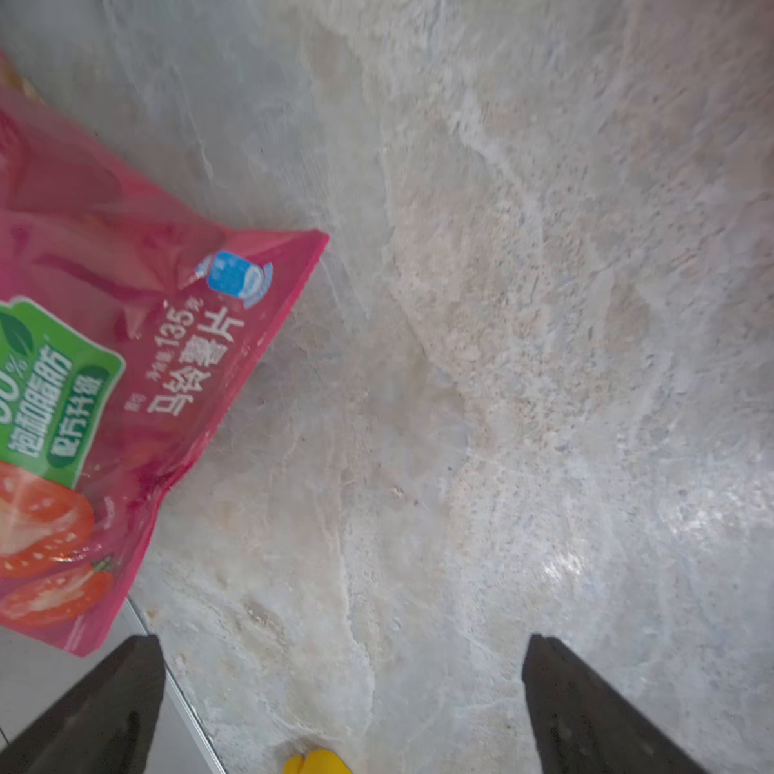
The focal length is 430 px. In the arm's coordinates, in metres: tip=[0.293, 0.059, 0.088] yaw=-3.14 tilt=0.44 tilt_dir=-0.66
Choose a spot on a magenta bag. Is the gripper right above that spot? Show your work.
Magenta bag: pixel (10, 331)
Spot straight below the gripper: (416, 500)
Offset right in the picture ~ -0.097 m
Offset up in the picture ~ 0.062 m
Picture right, in the arm's axes = (cos(yaw), sin(yaw)) = (cos(-3.14), sin(-3.14)) = (-1.000, -0.002)
Picture up, in the arm's axes = (-sin(yaw), cos(yaw)) = (0.002, -1.000)
Move = offset right * picture right + offset up * picture up = -0.097 * (-1.000, -0.002) + 0.062 * (0.002, -1.000) = (0.097, -0.062) m
Goal = tip + move = (0.293, 0.059) + (0.097, -0.062) = (0.390, -0.003) m
Distance to move = sqrt(0.097**2 + (-0.062)**2) = 0.115 m
Lined up (within 0.02 m)? 0.115 >= 0.02, so no
